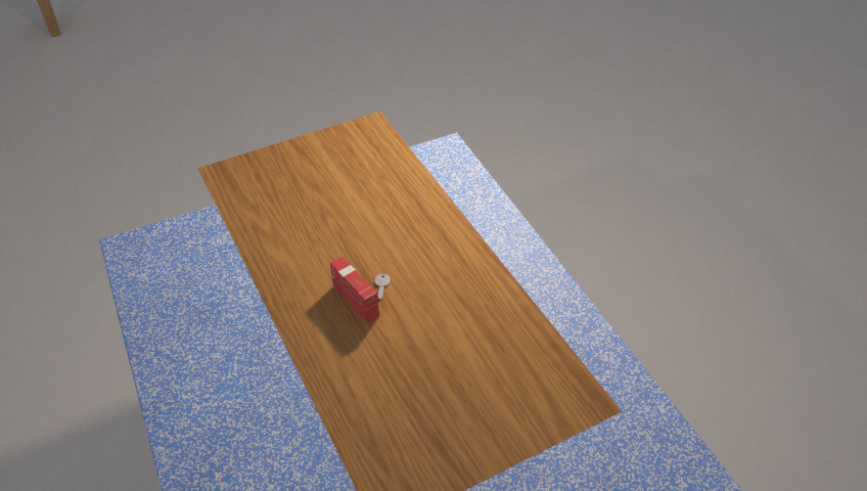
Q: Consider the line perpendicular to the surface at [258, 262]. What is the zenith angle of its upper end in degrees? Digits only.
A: 0
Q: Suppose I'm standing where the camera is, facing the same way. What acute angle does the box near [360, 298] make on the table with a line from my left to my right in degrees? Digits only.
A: 52
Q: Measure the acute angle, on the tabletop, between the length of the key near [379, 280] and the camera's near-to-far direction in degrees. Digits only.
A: 5
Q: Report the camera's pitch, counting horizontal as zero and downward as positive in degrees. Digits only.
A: 46
